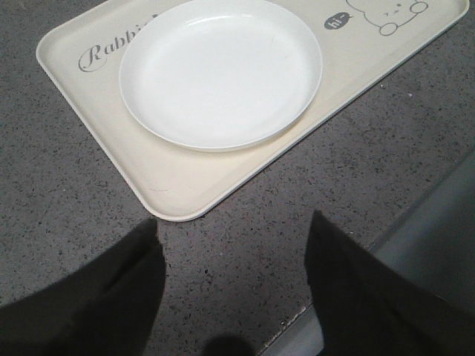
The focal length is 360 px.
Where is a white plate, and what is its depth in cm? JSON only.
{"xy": [218, 74], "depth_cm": 34.7}
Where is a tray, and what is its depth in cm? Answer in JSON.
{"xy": [179, 182], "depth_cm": 29.5}
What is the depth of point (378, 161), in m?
0.29
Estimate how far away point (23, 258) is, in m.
0.27
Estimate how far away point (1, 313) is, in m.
0.07
